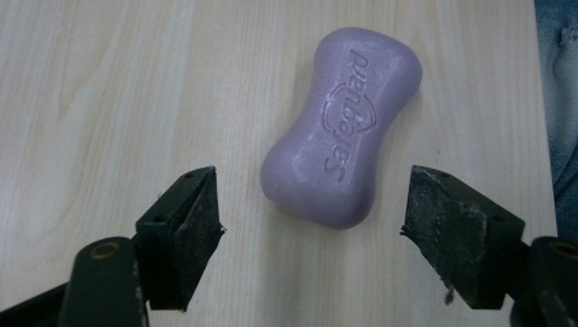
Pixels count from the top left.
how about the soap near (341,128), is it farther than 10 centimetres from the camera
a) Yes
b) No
a)

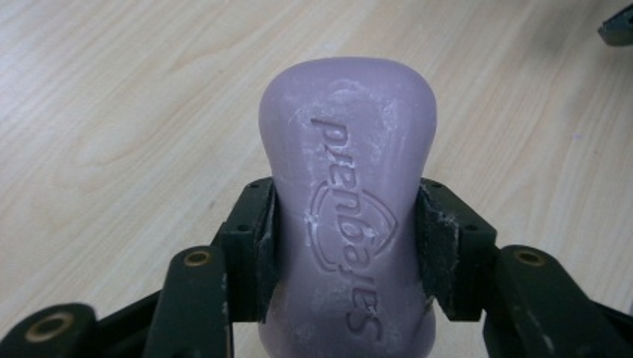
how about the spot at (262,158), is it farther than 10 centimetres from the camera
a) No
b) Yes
b)

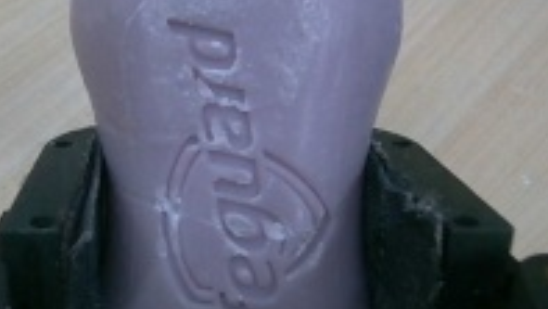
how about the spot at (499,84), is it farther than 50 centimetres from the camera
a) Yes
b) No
b)

